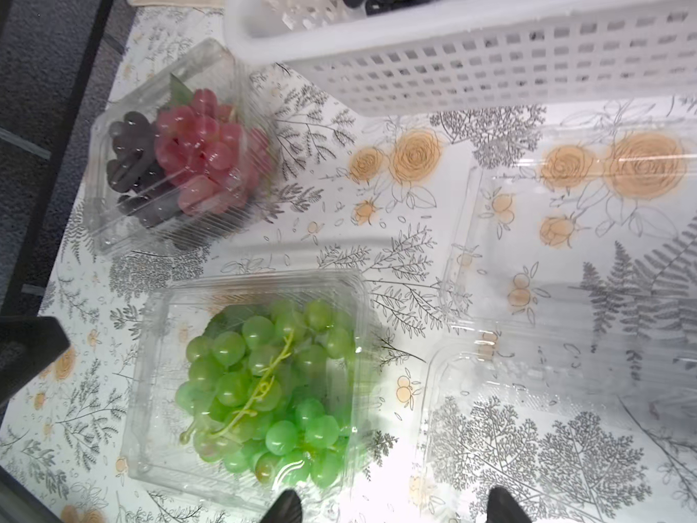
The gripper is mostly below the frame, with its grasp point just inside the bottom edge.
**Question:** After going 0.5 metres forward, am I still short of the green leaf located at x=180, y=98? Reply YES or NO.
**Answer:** NO

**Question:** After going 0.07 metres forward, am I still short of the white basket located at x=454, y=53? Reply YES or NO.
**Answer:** YES

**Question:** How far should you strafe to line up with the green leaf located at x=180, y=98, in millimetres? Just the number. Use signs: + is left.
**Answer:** 174

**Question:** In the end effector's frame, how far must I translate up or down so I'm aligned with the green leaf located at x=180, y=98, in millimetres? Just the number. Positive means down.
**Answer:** -106

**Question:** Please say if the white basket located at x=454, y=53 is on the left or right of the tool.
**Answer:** right

